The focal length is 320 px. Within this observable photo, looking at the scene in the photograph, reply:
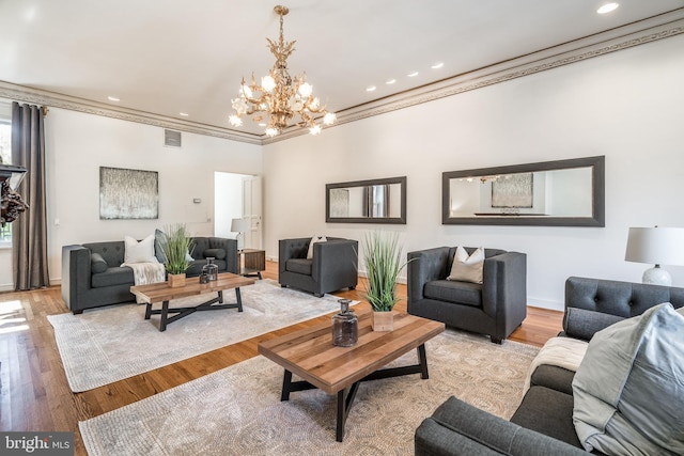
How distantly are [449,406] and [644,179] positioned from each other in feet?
12.6

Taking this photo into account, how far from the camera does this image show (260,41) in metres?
3.56

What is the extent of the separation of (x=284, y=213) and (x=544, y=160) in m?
5.20

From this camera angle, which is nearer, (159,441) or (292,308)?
(159,441)

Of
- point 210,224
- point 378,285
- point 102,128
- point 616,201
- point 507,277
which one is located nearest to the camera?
point 378,285

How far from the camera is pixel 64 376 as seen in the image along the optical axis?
91.0 inches

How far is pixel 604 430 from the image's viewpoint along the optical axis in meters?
0.95

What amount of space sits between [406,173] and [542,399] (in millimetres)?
4238

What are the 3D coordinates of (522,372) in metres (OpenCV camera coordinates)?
(1.34, 1.07, 2.35)

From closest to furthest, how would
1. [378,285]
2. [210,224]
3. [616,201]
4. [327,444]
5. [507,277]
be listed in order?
1. [327,444]
2. [378,285]
3. [507,277]
4. [616,201]
5. [210,224]

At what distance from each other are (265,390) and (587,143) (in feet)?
13.7

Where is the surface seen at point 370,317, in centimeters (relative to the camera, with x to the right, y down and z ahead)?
(21, 68, 239)

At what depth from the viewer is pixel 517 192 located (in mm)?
4078

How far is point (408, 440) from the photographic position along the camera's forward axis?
5.42 feet

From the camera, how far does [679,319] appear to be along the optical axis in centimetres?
90

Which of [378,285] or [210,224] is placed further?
[210,224]

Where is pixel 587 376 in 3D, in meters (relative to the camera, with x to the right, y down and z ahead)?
(0.83, 0.50, 1.07)

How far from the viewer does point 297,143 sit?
7.02 meters

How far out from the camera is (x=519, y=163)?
405 cm

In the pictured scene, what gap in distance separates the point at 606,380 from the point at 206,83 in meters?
5.37

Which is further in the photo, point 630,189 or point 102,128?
point 102,128

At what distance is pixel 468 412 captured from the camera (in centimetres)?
88

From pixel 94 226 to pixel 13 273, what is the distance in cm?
122
